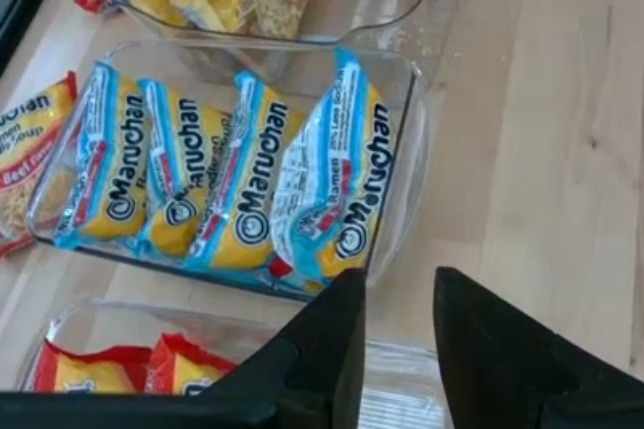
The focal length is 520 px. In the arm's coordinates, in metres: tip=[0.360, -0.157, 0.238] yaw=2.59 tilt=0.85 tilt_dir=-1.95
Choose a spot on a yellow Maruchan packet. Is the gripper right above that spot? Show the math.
Yellow Maruchan packet: at (232, 246)
Where the gripper would land: (440, 406)
Offset right in the image ≈ -0.111 m
Offset up in the image ≈ 0.081 m
Image right, in the arm's axes = (cos(yaw), sin(yaw)) = (cos(2.59), sin(2.59)) = (-0.852, 0.524)
Image up, in the arm's axes = (-sin(yaw), cos(yaw)) = (-0.524, -0.852)
Move = offset right × image right + offset up × image up = -0.111 × (-0.852, 0.524) + 0.081 × (-0.524, -0.852) = (0.052, -0.127) m
Goal = tip + move = (0.360, -0.157) + (0.052, -0.127) = (0.412, -0.284) m
Distance to move = √(0.052² + (-0.127)²) = 0.137 m
Lined up (within 0.02 m)? 0.137 ≥ 0.02, so no
